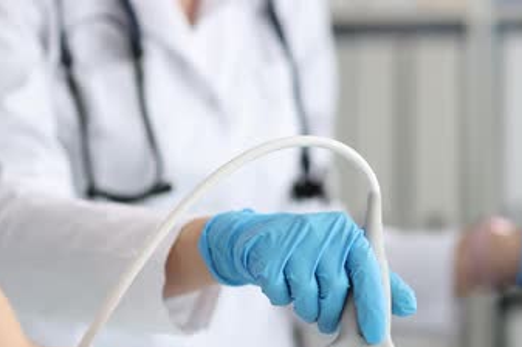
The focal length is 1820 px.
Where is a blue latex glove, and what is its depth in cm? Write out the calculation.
Position in the image: (305, 267)
Edge pixels: (205, 228), (415, 307)
Size in the image = sqrt((415 - 205)^2 + (307 - 228)^2) = 224 px
True size ≈ 17.5 cm
Depth = focal length * true size / size in the image = 1820 * 17.5 / 224 = 142.2 cm
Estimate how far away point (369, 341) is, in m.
1.362
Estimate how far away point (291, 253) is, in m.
1.414
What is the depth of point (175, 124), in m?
1.953
